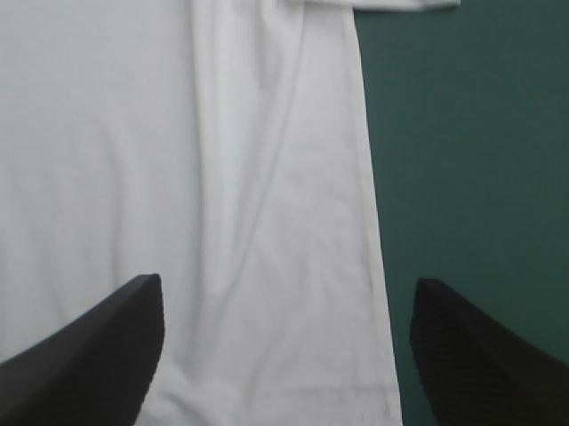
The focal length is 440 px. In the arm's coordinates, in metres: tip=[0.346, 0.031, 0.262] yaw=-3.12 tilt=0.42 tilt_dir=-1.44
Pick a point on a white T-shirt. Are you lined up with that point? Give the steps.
White T-shirt: pixel (184, 137)
Spot straight below the gripper: (297, 253)
Gap right in the image ~ -0.082 m
Gap up in the image ~ 0.081 m
Image right, in the arm's axes = (cos(yaw), sin(yaw)) = (cos(-3.12), sin(-3.12)) = (-1.000, -0.022)
Image up, in the arm's axes = (-sin(yaw), cos(yaw)) = (0.022, -1.000)
Move = gap right * image right + gap up * image up = -0.082 * (-1.000, -0.022) + 0.081 * (0.022, -1.000) = (0.084, -0.079) m
Target = tip + move = (0.346, 0.031) + (0.084, -0.079) = (0.430, -0.048) m
Length of the move = sqrt(0.084**2 + (-0.079)**2) = 0.115 m
Lined up (within 0.02 m)? 0.115 >= 0.02, so no
